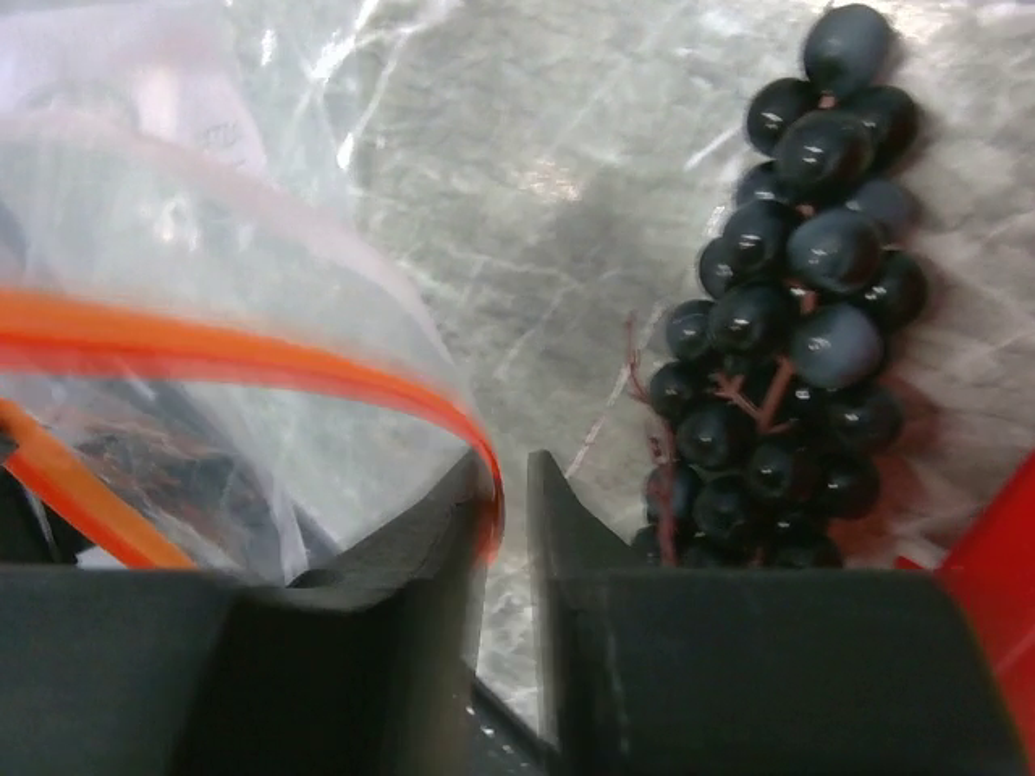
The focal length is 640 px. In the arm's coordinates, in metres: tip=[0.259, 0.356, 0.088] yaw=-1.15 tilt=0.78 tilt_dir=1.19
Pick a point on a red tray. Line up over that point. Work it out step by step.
Red tray: pixel (995, 584)
Going straight down, the gripper lands at: (645, 378)
Gap right in the image ≈ 0.093 m
Gap up in the image ≈ 0.008 m, ignoring height (the point only appears below the landing spot because of the viewpoint)
Image right, in the arm's axes = (cos(yaw), sin(yaw)) = (cos(-1.15), sin(-1.15)) = (0.408, -0.913)
Image up, in the arm's axes = (-sin(yaw), cos(yaw)) = (0.913, 0.408)
Move = gap right × image right + gap up × image up = 0.093 × (0.408, -0.913) + 0.008 × (0.913, 0.408) = (0.045, -0.082) m
New position = tip + move = (0.259, 0.356) + (0.045, -0.082) = (0.304, 0.274) m
Length of the move = √(0.045² + (-0.082)²) = 0.094 m
Already lined up (within 0.02 m)? 0.094 ≥ 0.02, so no
